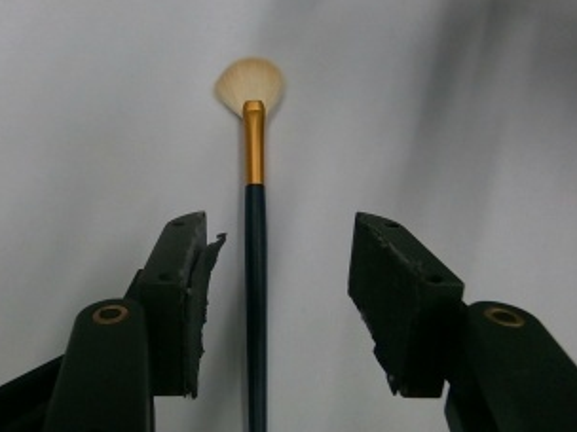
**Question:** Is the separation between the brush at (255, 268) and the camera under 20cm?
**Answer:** yes

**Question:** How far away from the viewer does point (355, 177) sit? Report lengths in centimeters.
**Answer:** approximately 16.9cm

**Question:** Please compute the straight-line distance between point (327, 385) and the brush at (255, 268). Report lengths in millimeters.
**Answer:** approximately 48mm

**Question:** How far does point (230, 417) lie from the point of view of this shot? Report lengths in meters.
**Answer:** approximately 0.135m

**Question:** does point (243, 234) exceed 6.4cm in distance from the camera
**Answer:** yes

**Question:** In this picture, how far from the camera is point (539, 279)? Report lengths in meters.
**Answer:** approximately 0.175m

